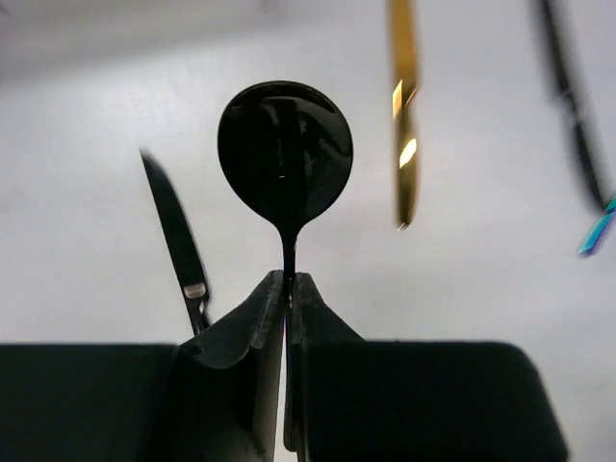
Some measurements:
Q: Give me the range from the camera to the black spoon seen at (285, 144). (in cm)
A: I'd estimate 10.8 cm.
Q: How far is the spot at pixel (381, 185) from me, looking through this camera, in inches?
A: 11.8 in or so.
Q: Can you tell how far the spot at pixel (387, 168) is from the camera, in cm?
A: 29.7 cm, roughly.
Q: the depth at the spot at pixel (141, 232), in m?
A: Looks like 0.285 m.
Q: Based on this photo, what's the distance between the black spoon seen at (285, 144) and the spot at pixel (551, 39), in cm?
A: That's roughly 30.8 cm.
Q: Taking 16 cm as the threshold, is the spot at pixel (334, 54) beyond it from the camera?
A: Yes.
